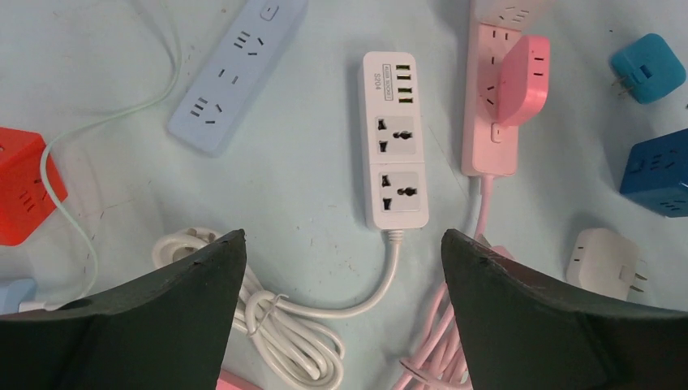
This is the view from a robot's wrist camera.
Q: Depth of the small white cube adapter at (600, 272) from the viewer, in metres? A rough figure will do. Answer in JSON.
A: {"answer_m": 0.32}
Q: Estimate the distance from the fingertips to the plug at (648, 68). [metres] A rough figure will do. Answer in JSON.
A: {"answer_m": 0.41}
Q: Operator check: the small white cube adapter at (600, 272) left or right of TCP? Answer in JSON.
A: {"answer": "right"}
